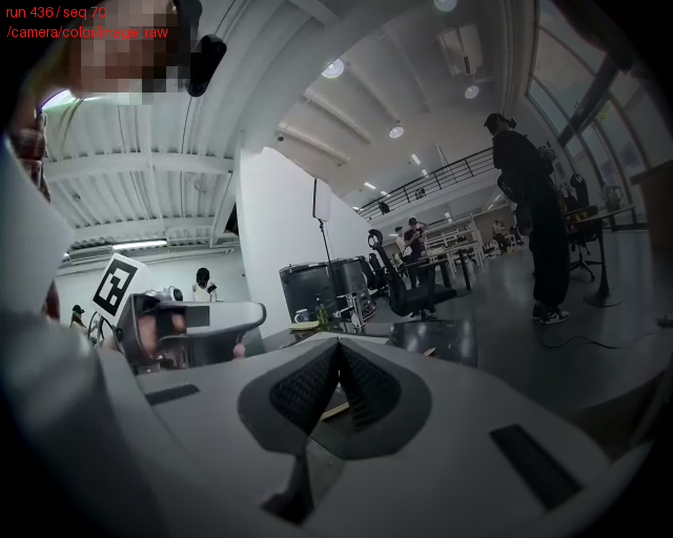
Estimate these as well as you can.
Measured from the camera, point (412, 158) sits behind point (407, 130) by 1.1 m.
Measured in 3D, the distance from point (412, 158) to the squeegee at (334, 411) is 8.4 m.
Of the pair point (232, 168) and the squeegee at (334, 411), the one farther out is point (232, 168).
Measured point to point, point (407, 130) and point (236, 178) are 6.8 m apart.
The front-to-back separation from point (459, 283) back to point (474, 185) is 1.0 m.
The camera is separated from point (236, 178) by 1.4 m.
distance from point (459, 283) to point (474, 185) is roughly 3.7 m
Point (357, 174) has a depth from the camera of 6.8 m.
